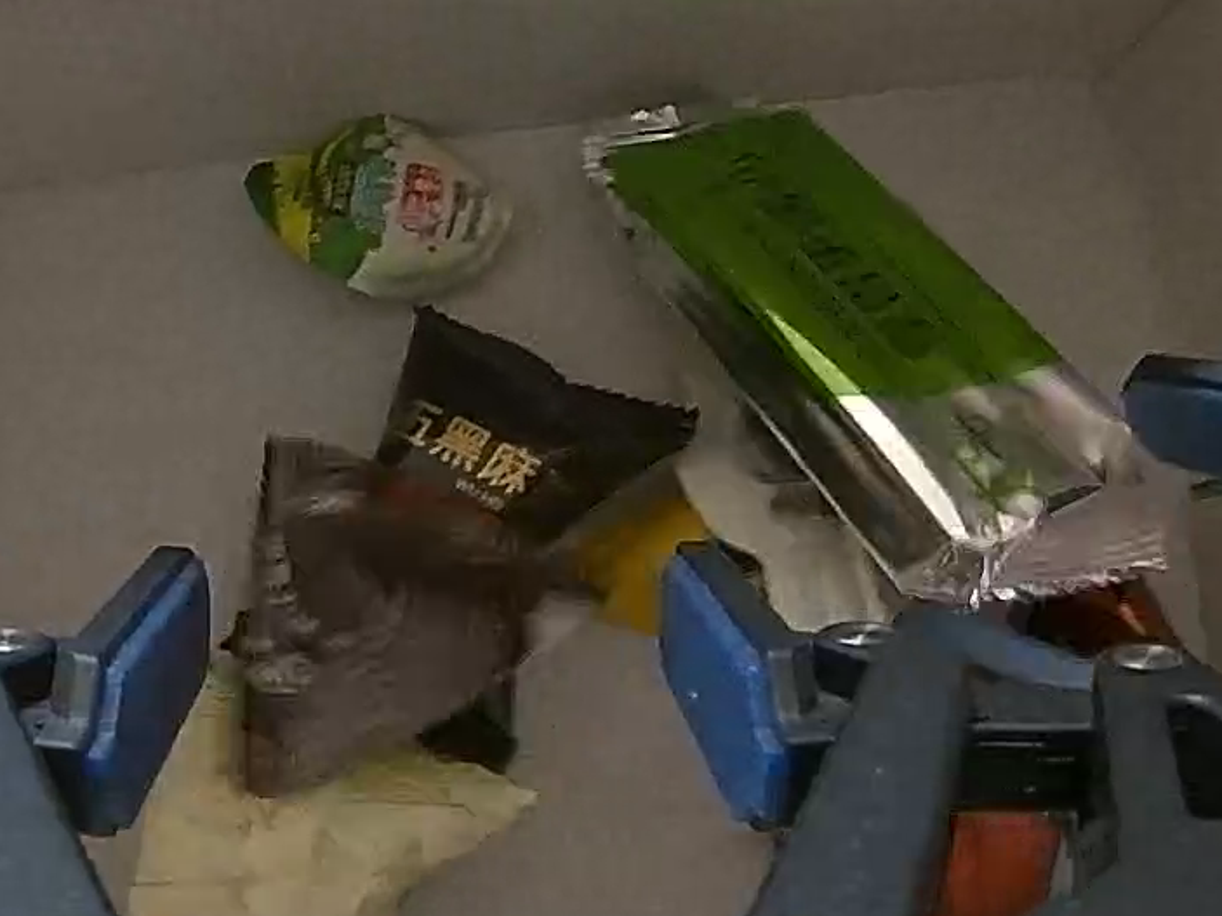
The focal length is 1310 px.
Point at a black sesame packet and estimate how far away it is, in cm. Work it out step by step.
Position in the image: (520, 445)
Opposite edges: (394, 395), (634, 488)
Apparent size = sqrt((634 - 394)^2 + (488 - 395)^2) = 257 px
True size: about 4.5 cm
Distance = focal length * true size / apparent size = 1310 * 4.5 / 257 = 22.9 cm
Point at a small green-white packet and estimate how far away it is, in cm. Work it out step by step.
Position in the image: (388, 211)
Opposite edges: (314, 143), (461, 289)
Apparent size = sqrt((461 - 314)^2 + (289 - 143)^2) = 207 px
True size: about 4.1 cm
Distance = focal length * true size / apparent size = 1310 * 4.1 / 207 = 25.9 cm
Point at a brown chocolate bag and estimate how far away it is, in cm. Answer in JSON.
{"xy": [365, 619], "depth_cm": 20.2}
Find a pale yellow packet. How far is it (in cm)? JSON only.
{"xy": [313, 836], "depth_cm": 18.9}
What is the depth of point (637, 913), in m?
0.225
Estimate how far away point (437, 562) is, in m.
0.211
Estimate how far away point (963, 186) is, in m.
0.269
